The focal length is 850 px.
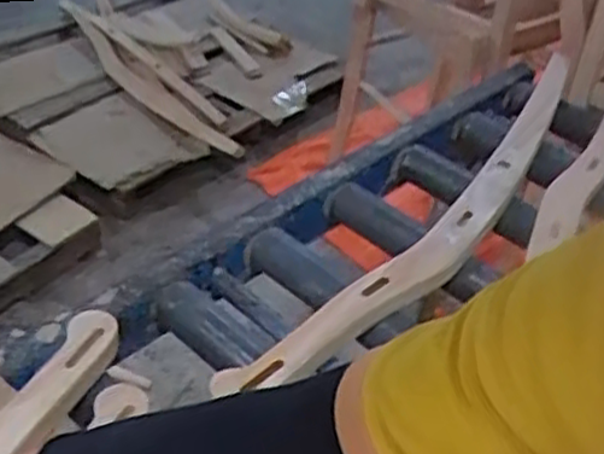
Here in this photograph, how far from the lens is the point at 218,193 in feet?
7.163

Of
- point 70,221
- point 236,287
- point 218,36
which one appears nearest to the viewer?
point 236,287

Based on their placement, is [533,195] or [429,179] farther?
[429,179]

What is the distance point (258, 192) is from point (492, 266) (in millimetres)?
1337

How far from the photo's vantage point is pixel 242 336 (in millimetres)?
909

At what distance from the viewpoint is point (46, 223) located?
1961 mm

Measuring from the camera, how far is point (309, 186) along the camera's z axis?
1107mm

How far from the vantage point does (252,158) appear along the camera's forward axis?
222.4cm

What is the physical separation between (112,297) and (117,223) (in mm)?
1196

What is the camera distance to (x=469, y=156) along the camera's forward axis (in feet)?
4.376

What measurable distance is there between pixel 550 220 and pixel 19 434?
25.26 inches

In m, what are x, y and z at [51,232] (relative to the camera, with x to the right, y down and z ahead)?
(-0.580, 0.013, 1.958)

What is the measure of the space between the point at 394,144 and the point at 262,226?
0.889 ft

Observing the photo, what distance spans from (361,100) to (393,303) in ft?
4.534

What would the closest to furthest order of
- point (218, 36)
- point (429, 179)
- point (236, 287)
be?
point (236, 287) → point (429, 179) → point (218, 36)

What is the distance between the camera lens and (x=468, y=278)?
0.991m

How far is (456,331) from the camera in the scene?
13.04 inches

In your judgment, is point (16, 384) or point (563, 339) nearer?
point (563, 339)

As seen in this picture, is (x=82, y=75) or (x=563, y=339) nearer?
(x=563, y=339)

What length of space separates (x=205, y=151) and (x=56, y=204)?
0.393 meters

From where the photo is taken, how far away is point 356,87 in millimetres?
2110

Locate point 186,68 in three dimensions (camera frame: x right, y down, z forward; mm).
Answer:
(-325, -446, 2383)

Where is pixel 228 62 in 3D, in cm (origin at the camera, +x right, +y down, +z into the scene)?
(-22.2, -49.7, 256.1)
